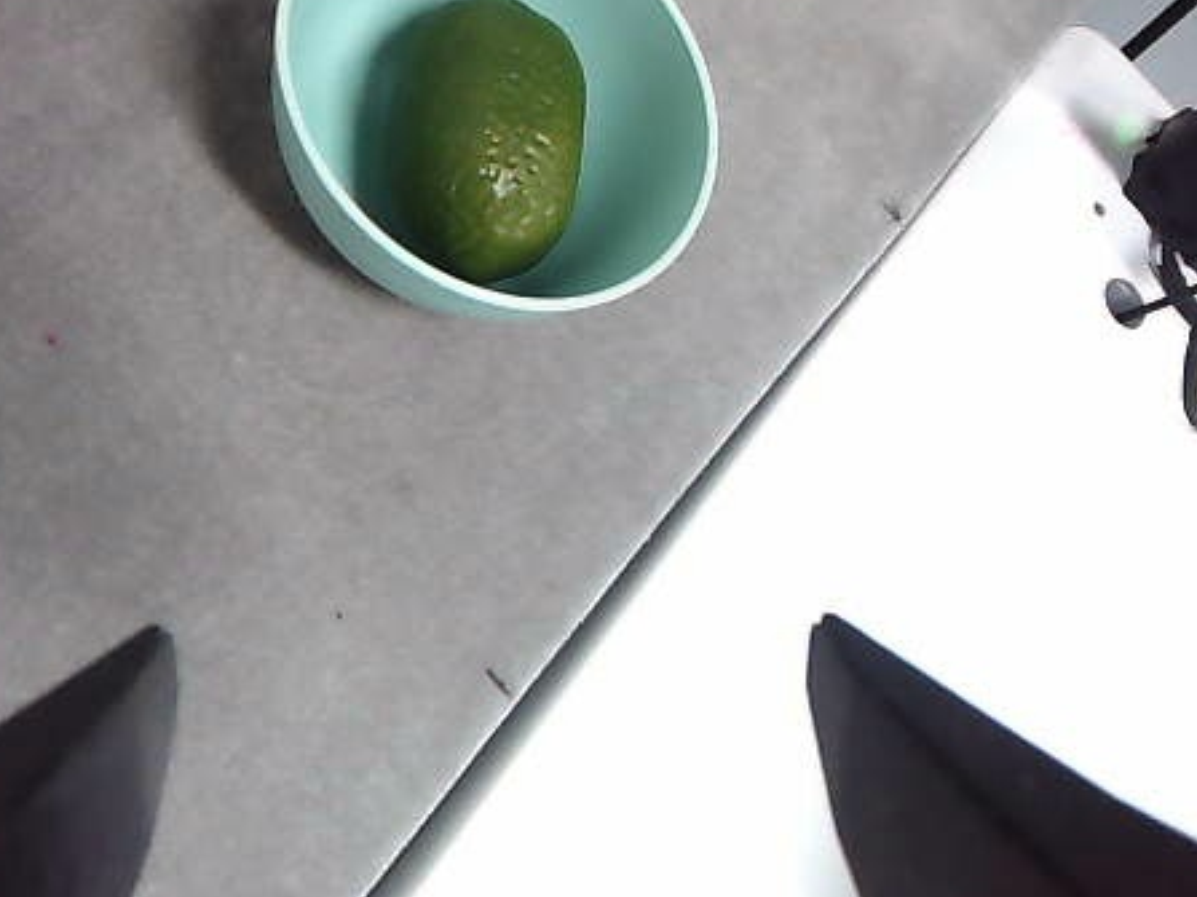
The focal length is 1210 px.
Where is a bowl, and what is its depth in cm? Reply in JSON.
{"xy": [322, 41], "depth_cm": 32.6}
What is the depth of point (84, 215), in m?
0.308
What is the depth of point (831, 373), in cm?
39.2
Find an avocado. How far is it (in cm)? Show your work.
Location: (488, 132)
Edges: (399, 126), (579, 150)
Apparent size = sqrt((579 - 399)^2 + (150 - 126)^2) = 182 px
Physical size: about 4.7 cm
Distance from the camera = focal length * physical size / apparent size = 1210 * 4.7 / 182 = 31.2 cm
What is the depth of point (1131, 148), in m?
0.484
